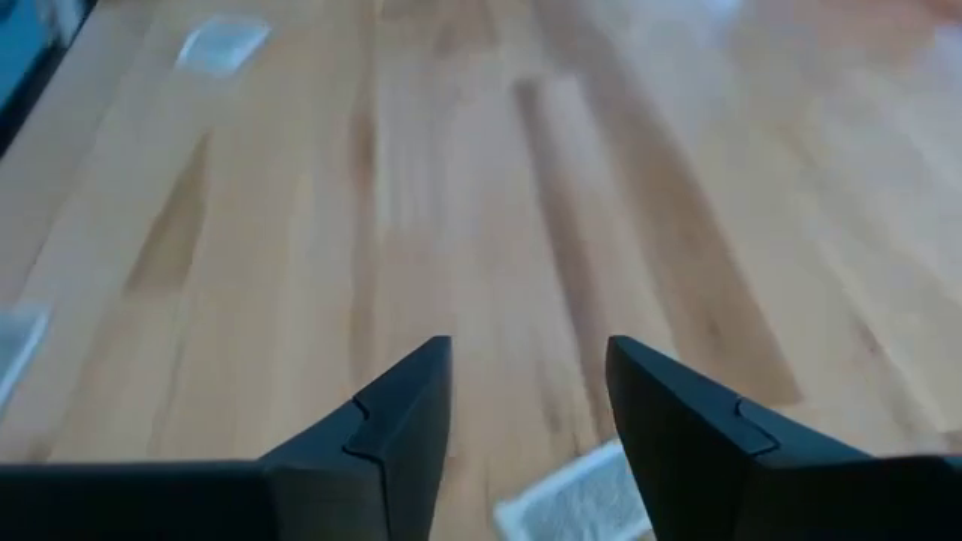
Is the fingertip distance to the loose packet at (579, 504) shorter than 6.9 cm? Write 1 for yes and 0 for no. 0
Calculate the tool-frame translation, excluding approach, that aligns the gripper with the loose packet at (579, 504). right: 2.2 cm, down: 8.6 cm
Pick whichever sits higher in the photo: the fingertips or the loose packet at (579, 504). the fingertips
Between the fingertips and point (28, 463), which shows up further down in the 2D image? point (28, 463)
